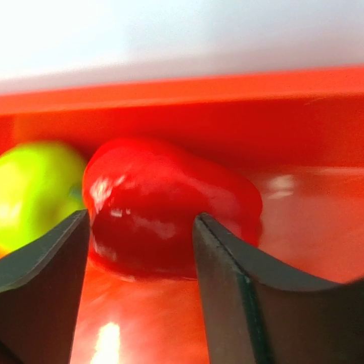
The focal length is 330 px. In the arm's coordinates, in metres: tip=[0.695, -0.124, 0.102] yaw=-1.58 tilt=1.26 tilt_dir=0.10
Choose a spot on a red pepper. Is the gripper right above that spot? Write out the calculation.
Red pepper: pixel (166, 201)
Where the gripper would land: (139, 218)
Gap right in the picture ≈ 0.014 m
Gap up in the picture ≈ 0.006 m
Picture right, in the arm's axes = (cos(yaw), sin(yaw)) = (cos(-1.58), sin(-1.58)) = (-0.009, -1.000)
Picture up, in the arm's axes = (-sin(yaw), cos(yaw)) = (1.000, -0.009)
Move = gap right × picture right + gap up × picture up = 0.014 × (-0.009, -1.000) + 0.006 × (1.000, -0.009) = (0.006, -0.014) m
Target = tip + move = (0.695, -0.124) + (0.006, -0.014) = (0.701, -0.138) m
Distance to move = √(0.006² + (-0.014)²) = 0.015 m
Lined up (within 0.02 m)? 0.015 < 0.02, so yes
